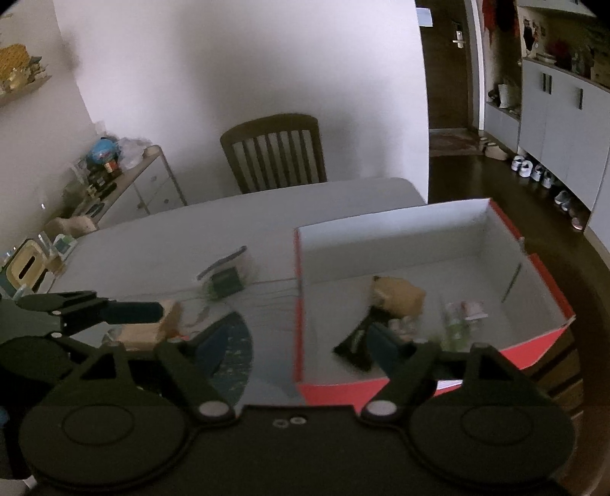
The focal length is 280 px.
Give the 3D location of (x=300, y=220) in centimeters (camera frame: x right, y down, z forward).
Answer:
(0.3, -7.8, 55.9)

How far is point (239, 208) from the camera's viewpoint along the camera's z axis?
646mm

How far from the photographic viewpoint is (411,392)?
0.063m

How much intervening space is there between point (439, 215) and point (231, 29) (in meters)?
1.120

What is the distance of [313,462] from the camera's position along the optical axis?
0.134 ft

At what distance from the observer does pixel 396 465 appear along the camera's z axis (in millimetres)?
39

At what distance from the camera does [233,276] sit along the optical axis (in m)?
0.442

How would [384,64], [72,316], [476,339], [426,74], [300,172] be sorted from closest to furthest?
[72,316]
[476,339]
[384,64]
[300,172]
[426,74]

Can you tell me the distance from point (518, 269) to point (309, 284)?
0.298m

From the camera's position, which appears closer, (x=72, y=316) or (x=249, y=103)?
(x=72, y=316)

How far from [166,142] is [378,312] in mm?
1325

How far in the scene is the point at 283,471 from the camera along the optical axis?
39 mm

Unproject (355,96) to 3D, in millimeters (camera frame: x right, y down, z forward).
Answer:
(242, -700, 1058)

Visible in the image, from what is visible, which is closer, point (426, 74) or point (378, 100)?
point (378, 100)

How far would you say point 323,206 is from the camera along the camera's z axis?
0.577 meters

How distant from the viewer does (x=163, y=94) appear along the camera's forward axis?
3.414 ft

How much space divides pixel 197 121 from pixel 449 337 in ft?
4.268

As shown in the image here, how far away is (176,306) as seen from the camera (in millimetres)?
439

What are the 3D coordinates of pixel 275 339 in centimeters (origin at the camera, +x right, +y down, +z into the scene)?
(-3.2, 10.8, 37.5)

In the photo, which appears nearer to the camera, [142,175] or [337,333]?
[337,333]

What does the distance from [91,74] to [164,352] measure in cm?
160.9

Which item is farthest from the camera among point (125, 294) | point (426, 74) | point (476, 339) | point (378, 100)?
point (426, 74)

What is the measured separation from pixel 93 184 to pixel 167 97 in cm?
53.0
